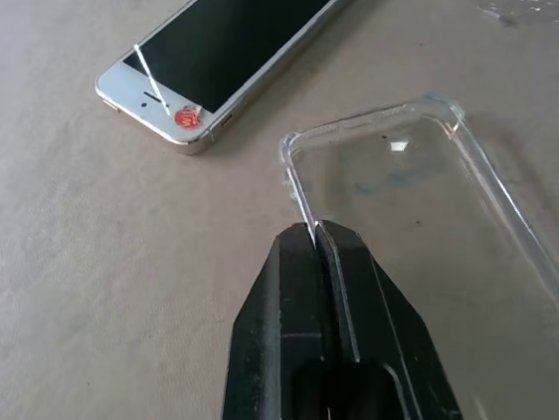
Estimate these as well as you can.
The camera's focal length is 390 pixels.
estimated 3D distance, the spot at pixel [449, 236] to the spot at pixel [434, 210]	0.9 centimeters.
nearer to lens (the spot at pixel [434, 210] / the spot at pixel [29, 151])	The spot at pixel [434, 210].
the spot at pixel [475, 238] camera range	11.6 centimeters.
